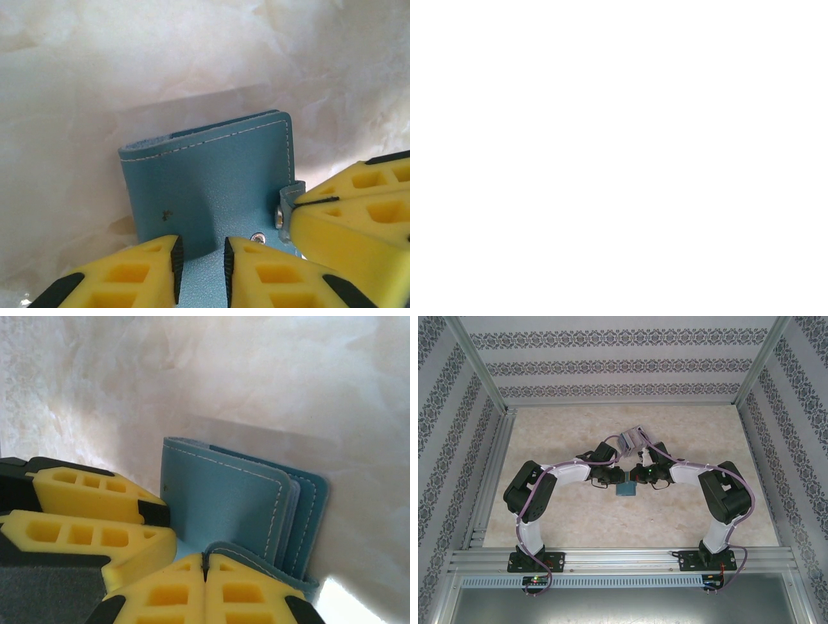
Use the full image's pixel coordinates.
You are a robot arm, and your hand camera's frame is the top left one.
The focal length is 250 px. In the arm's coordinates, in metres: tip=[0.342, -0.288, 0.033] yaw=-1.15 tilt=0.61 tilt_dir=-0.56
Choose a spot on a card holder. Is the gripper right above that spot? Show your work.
Card holder: at (211, 179)
Where the gripper would land: (200, 246)
Error right in the image ≈ 0.004 m
Error up in the image ≈ 0.026 m
Image right, in the arm's axes = (cos(yaw), sin(yaw)) = (cos(-1.15), sin(-1.15)) = (0.408, -0.913)
Image up, in the arm's axes = (-sin(yaw), cos(yaw)) = (0.913, 0.408)
Move = error right × image right + error up × image up = 0.004 × (0.408, -0.913) + 0.026 × (0.913, 0.408) = (0.025, 0.007) m
Target = tip + move = (0.342, -0.288) + (0.025, 0.007) = (0.367, -0.281) m
Length of the move = √(0.025² + 0.007²) = 0.026 m
Lined up (within 0.02 m)? 0.026 ≥ 0.02, so no
